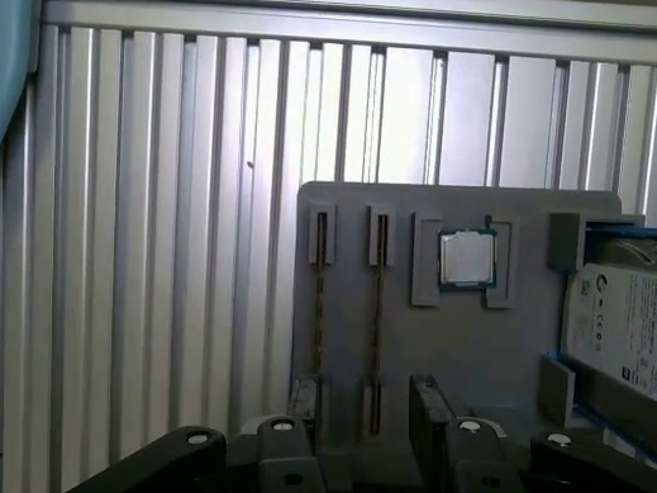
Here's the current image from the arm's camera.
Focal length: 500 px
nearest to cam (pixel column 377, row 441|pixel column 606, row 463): pixel column 606, row 463
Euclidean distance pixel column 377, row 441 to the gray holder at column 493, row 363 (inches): 3.6
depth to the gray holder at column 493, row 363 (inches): 12.7
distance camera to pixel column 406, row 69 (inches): 12.5
